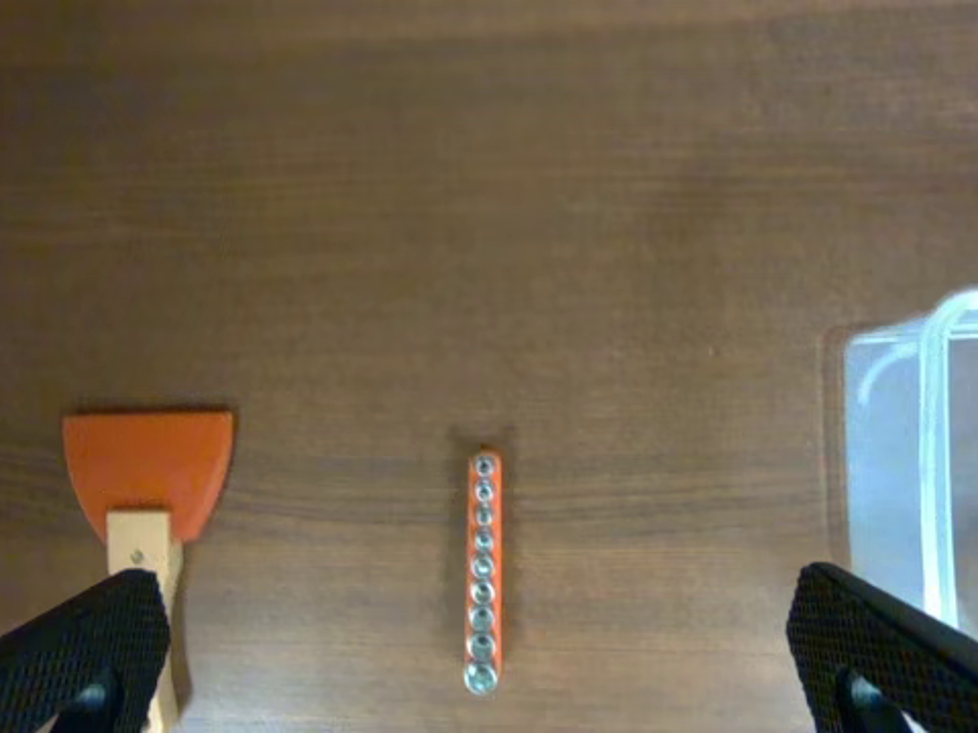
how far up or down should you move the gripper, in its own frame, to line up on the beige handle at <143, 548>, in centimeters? down: 16.9 centimeters
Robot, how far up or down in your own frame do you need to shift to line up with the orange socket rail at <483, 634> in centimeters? down: 19.4 centimeters
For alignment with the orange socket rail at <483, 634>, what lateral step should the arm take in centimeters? right: 0.1 centimeters
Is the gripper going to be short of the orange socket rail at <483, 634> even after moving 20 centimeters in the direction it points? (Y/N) N
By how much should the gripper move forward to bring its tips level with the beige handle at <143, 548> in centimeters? roughly 20.1 centimeters
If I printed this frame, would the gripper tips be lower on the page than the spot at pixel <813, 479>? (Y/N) Y
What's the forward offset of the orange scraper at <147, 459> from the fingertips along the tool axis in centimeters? roughly 23.1 centimeters
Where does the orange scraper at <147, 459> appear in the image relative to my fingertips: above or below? above
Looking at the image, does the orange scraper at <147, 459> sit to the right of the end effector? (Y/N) N
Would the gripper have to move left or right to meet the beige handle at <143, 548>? left
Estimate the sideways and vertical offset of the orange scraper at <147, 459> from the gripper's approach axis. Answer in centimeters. left: 18.3 centimeters; down: 13.1 centimeters
